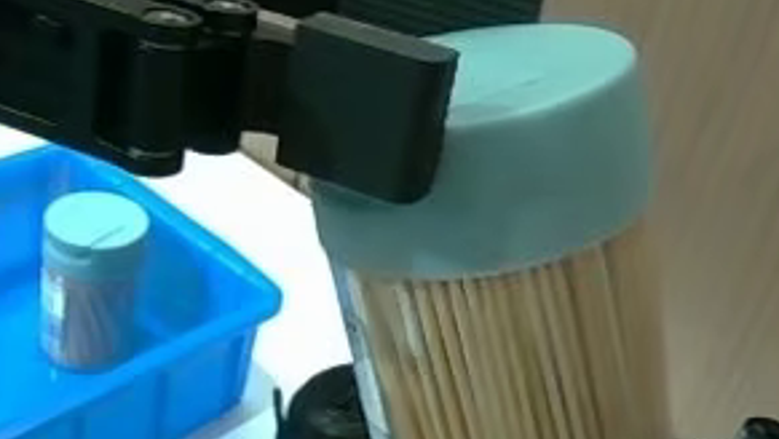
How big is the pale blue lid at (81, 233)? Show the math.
Real size ~ 4.6 cm
Endpoints: (45, 228), (143, 242)
Size in pixels = sqrt((143 - 45)**2 + (242 - 228)**2) = 99 px
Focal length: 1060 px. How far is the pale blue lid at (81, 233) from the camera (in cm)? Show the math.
Depth = focal length * real size / size in pixels = 1060 * 4.6 / 99 = 49.3 cm
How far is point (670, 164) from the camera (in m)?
0.579
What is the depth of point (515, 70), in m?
0.143
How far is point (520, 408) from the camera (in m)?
0.141
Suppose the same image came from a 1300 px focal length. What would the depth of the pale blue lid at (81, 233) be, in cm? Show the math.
Depth = focal length * real size / size in pixels = 1300 * 4.6 / 99 = 60.4 cm
